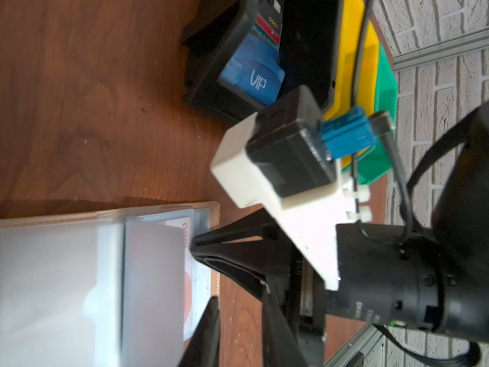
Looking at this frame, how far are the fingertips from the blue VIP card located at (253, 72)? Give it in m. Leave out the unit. 0.185
